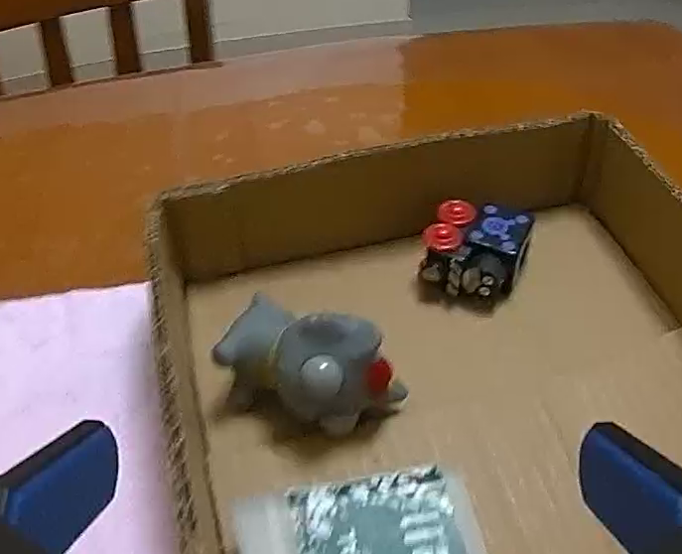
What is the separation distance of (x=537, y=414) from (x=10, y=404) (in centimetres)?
25.3

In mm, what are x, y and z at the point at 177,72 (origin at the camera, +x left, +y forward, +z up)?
(134, 576, 165)

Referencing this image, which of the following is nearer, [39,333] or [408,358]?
[408,358]

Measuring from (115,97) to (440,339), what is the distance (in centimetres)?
34.6

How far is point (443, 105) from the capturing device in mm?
528

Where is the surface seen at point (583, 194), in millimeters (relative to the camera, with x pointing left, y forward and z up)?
(-142, 417, 48)

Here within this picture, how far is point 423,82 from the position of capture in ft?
1.82

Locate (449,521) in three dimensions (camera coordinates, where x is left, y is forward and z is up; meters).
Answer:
(-0.036, 0.238, -0.083)

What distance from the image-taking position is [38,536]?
4.03 inches

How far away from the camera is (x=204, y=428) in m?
0.32

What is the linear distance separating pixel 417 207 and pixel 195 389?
6.08 inches

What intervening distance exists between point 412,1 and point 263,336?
7.567 ft

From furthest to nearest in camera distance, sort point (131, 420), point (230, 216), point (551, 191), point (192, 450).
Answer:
1. point (551, 191)
2. point (230, 216)
3. point (131, 420)
4. point (192, 450)

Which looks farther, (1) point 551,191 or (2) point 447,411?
(1) point 551,191

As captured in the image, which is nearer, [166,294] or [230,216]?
[166,294]

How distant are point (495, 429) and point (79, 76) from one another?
2006 millimetres

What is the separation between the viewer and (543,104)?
1.745 feet

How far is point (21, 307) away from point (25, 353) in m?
0.04

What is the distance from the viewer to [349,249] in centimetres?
40.1

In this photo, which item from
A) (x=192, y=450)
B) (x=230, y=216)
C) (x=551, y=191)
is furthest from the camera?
(x=551, y=191)

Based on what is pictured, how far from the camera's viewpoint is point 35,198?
1.516ft

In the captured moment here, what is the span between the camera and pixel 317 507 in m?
0.24

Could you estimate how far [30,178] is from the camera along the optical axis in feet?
1.56
